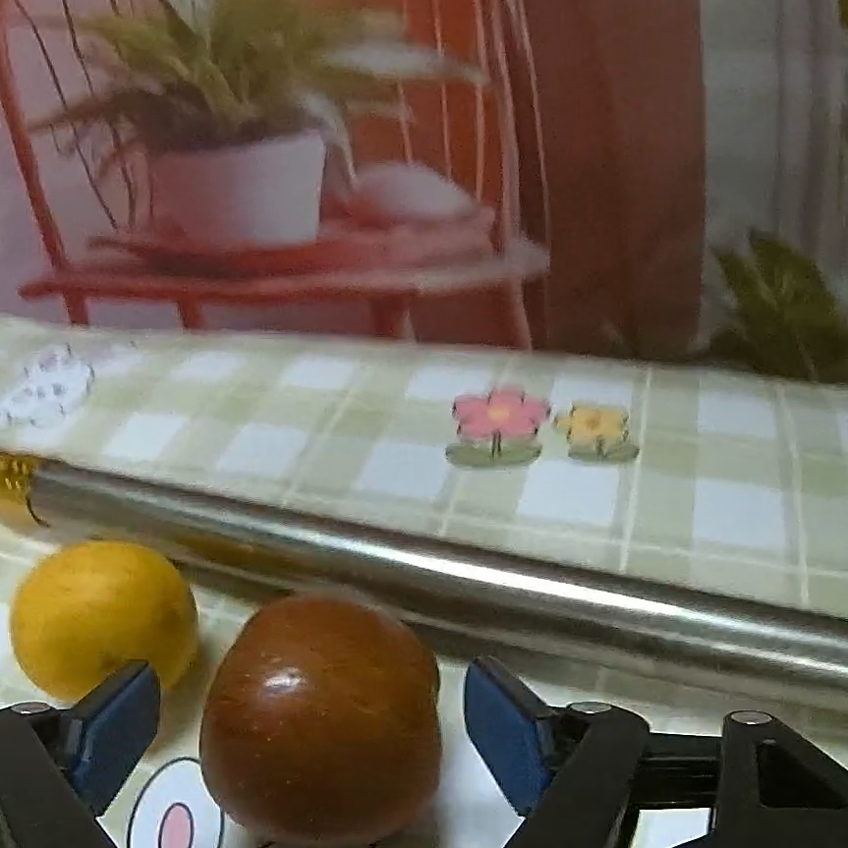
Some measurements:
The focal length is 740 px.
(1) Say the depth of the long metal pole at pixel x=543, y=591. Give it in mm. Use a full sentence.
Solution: From the lens, the long metal pole at pixel x=543, y=591 is about 203mm away.
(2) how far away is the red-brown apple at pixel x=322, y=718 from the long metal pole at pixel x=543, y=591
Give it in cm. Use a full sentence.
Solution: The straight-line distance between the long metal pole at pixel x=543, y=591 and the red-brown apple at pixel x=322, y=718 is 8.2cm.
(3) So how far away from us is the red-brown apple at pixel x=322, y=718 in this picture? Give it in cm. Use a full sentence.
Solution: Looking through the camera, the red-brown apple at pixel x=322, y=718 is about 15.7cm away.
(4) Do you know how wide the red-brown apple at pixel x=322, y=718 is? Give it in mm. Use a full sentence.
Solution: To fit around the red-brown apple at pixel x=322, y=718, the fingers should spread 57mm.
